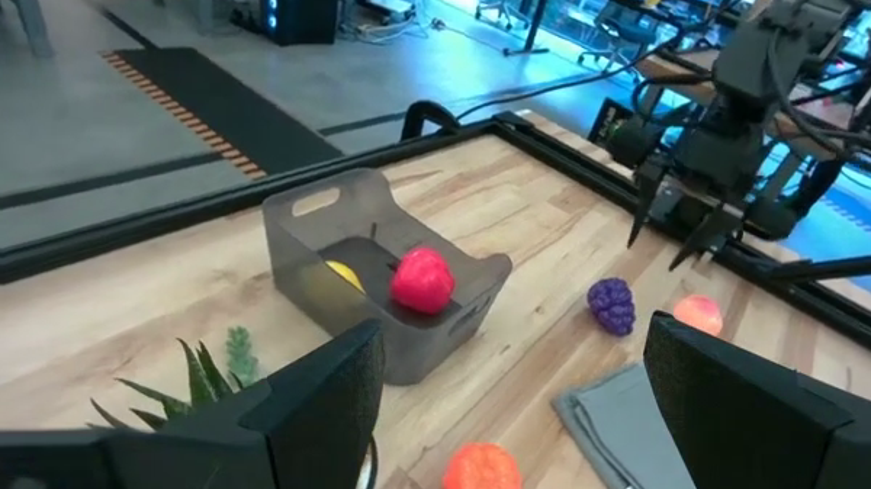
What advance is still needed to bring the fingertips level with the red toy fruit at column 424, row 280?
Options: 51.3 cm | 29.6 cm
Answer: 29.6 cm
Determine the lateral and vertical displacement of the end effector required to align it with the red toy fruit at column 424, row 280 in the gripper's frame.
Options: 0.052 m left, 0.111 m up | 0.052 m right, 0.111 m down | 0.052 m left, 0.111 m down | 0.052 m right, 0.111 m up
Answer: 0.052 m left, 0.111 m down
